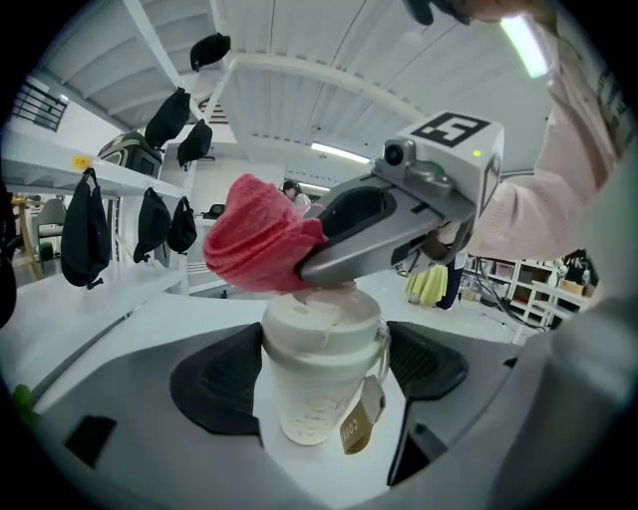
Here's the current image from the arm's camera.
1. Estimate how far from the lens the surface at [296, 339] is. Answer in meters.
0.050 m
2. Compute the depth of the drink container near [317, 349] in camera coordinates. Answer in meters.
0.050 m
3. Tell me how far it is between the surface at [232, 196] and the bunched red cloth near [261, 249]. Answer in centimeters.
5.0 cm
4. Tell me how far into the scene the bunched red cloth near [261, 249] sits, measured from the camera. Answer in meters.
0.091 m
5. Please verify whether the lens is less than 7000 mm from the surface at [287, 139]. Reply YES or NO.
YES
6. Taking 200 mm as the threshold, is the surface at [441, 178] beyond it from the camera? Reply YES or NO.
NO
